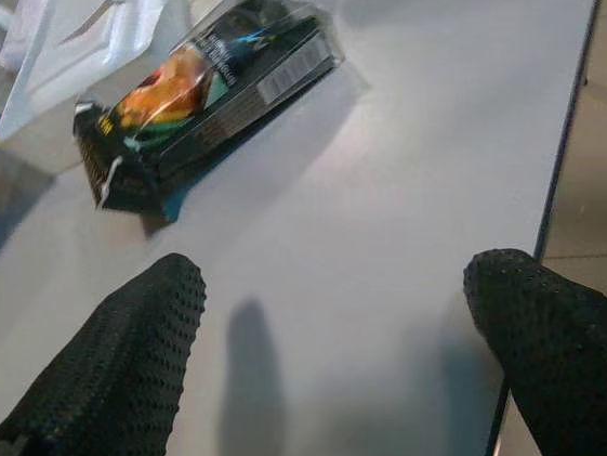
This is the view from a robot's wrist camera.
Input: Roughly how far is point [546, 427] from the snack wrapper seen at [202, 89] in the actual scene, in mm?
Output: 129 mm
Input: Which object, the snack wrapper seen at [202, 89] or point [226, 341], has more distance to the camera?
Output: the snack wrapper seen at [202, 89]
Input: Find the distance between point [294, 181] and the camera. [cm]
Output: 14.1 cm
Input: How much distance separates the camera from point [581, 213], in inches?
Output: 3.8 in
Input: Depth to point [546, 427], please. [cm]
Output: 7.3 cm
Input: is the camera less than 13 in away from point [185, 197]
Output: yes
